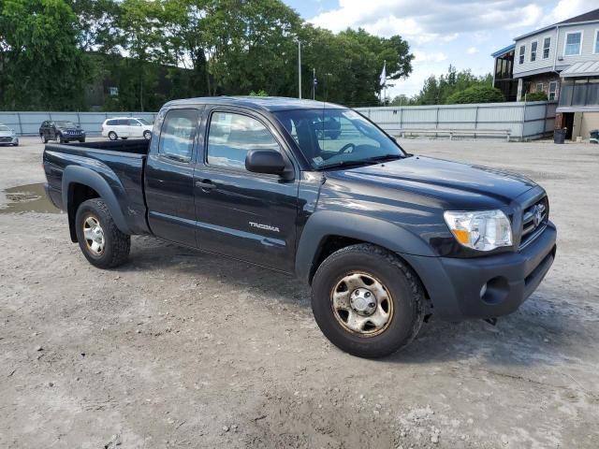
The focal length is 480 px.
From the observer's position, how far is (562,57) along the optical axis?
34156 mm

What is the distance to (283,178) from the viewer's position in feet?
12.1

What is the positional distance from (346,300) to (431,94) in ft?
216

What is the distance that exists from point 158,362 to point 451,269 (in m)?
2.12

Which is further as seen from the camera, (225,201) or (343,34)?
(343,34)

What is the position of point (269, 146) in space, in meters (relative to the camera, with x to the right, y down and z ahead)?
(-0.24, -0.63, 3.86)

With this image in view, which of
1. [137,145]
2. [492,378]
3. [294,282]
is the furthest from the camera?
[137,145]

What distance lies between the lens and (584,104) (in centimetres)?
2802

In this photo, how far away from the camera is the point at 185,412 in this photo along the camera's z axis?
286 cm

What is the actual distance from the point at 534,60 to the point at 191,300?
40.7m

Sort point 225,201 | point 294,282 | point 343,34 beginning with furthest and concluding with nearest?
point 343,34
point 294,282
point 225,201

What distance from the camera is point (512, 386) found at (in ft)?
10.1

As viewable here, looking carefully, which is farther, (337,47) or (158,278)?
(337,47)

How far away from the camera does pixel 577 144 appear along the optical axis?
25219 mm

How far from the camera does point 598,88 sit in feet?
90.6

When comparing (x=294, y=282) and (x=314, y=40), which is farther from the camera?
(x=314, y=40)

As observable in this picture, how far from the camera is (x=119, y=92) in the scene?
5341 cm

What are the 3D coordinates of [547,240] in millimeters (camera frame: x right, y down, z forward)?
(1852, 123, 3602)

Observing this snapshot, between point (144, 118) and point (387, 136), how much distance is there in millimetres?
41908

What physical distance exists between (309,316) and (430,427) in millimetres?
1652

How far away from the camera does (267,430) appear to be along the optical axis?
272cm

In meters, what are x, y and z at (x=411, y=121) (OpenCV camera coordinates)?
(8.00, -7.40, 34.44)

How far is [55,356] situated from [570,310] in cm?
422
